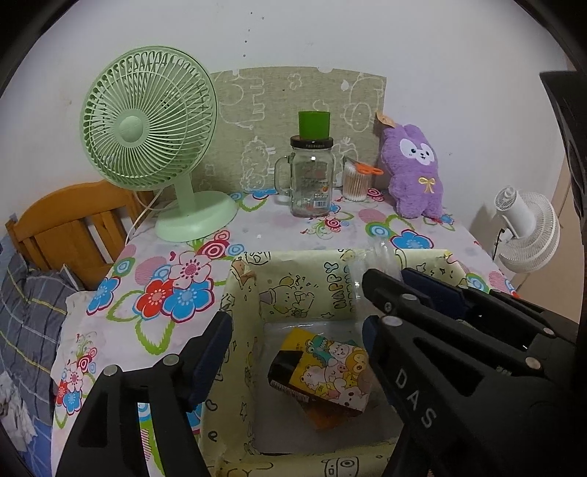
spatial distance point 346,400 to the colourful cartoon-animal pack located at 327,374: 1 inch
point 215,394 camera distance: 4 inches
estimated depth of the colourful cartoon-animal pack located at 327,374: 5 inches
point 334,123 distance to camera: 17 inches
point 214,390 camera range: 4 inches
